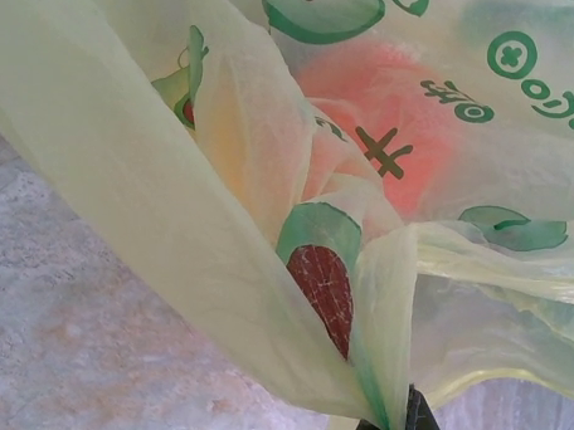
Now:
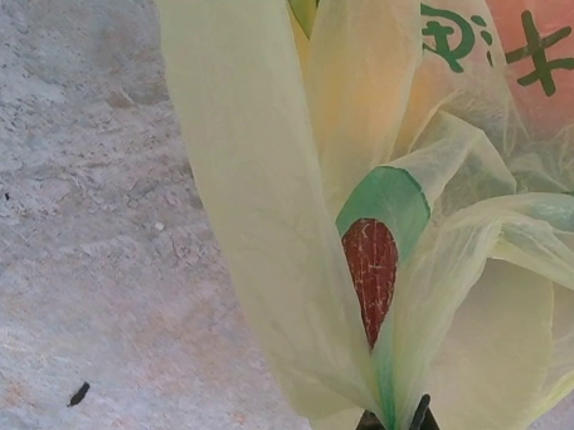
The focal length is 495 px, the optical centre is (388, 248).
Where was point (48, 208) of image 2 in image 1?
out of view
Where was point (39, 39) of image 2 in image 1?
out of view
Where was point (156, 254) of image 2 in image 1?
out of view
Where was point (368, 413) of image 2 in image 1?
on the gripper
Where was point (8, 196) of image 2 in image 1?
out of view
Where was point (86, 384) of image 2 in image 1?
out of view
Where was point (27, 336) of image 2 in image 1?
out of view
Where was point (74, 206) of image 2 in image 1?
out of view
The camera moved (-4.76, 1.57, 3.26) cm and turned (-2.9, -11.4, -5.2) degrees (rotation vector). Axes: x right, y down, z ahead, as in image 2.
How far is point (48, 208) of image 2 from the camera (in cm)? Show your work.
In image 1: out of view, so can't triangulate
Depth ≈ 17.7 cm
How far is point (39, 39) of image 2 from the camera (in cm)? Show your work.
In image 1: out of view, so can't triangulate
Depth ≈ 17.2 cm
